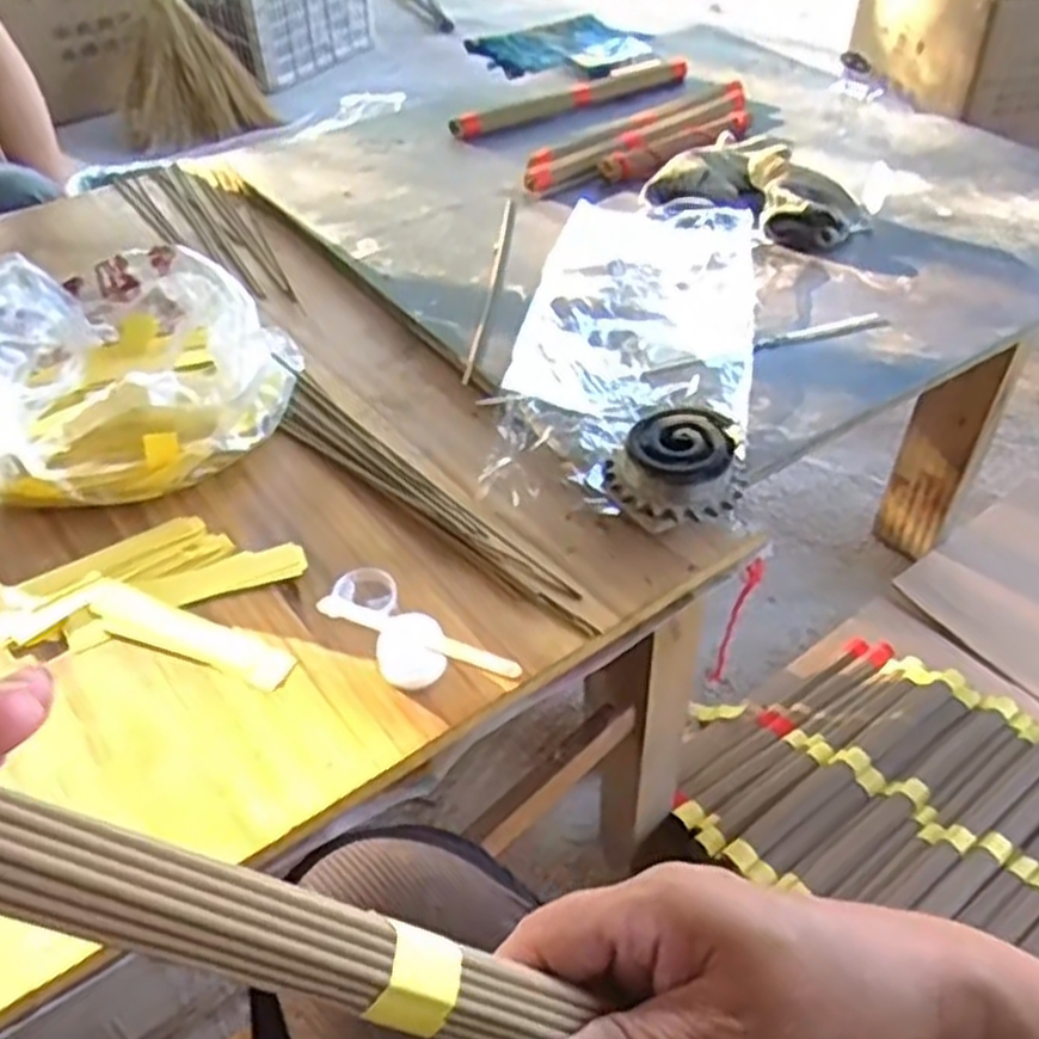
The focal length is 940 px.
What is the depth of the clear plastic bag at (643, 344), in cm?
74.2
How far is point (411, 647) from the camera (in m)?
0.514
